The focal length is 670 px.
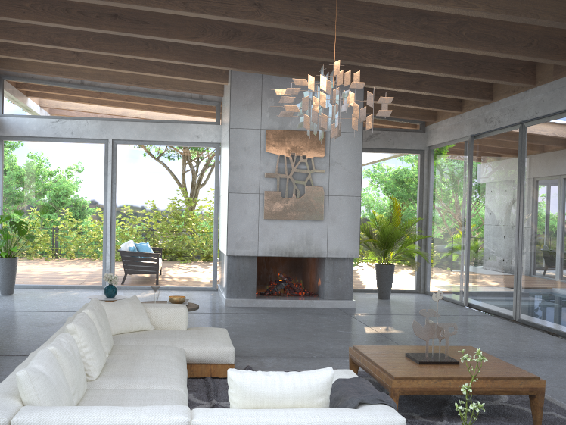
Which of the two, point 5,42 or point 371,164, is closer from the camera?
point 5,42

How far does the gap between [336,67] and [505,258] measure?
613 centimetres

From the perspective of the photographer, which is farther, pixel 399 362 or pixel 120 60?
pixel 120 60

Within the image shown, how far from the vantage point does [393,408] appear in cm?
312

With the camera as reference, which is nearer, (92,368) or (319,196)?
(92,368)

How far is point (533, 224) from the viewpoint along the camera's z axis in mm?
9115

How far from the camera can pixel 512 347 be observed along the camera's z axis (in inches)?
295

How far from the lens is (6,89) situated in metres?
11.6

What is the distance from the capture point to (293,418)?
2.89 m

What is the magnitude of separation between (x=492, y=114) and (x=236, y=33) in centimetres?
414

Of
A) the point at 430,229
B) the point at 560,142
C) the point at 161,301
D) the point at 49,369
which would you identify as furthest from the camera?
the point at 430,229

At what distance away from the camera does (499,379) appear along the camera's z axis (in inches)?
177

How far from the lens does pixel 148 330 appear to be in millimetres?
5992

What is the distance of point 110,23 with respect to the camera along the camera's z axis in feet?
26.5

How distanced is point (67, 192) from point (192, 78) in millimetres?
3258

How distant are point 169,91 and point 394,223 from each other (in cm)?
463

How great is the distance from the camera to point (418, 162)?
12.8m

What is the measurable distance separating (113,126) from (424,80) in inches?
213

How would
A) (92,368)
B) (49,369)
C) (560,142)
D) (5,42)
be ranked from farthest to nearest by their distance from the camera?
(5,42), (560,142), (92,368), (49,369)

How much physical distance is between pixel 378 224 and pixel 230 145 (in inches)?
123

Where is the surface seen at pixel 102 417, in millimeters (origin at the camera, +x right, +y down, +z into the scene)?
(-761, 865, 2768)

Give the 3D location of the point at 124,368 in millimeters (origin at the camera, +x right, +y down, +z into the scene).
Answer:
(-1077, 1059, 4479)

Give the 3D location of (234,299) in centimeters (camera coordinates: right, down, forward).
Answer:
(-73, 131, 1008)
